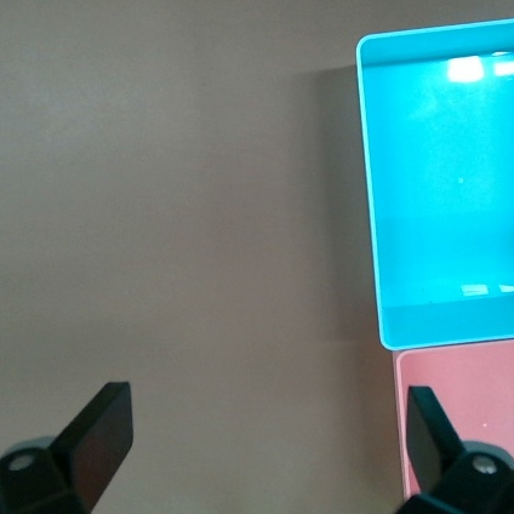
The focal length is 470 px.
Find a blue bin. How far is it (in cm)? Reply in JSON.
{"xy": [486, 116], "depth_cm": 55.5}
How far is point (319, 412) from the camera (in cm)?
62.0
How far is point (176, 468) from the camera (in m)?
0.638
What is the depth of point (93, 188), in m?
0.577
